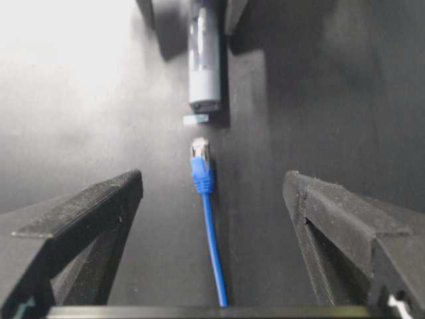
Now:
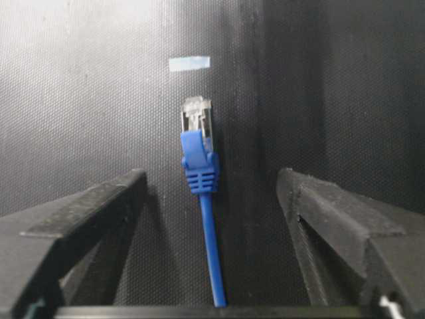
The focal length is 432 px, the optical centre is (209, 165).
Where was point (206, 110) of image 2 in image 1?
[205, 146]
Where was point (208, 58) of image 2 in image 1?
[206, 115]
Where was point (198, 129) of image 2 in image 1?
[200, 156]
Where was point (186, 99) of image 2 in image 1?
[194, 139]
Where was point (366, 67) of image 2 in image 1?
[299, 119]
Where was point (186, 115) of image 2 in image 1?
[194, 149]
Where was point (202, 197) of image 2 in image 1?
[203, 195]
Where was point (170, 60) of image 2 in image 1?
[184, 116]
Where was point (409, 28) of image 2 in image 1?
[325, 96]
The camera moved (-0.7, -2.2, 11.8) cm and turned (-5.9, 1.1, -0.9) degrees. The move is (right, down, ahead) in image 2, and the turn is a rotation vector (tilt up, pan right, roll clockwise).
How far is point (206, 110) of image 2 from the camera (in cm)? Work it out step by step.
Match in image 1: (205, 146)
Lens distortion: small
Without the rotation = (205, 146) rotated by (5.9, -1.1, 0.9) degrees = (197, 101)
Shift in x = 197 - 206 = -9 px, too small to triangulate
Depth by eye ≈ 16.2 cm
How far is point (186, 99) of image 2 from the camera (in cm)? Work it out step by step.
Match in image 1: (194, 139)
Lens distortion: small
Without the rotation = (194, 139) rotated by (5.9, -1.1, 0.9) degrees = (186, 94)
Shift in y = 94 - 99 = -5 px, too small to triangulate
Depth by eye ≈ 17.0 cm
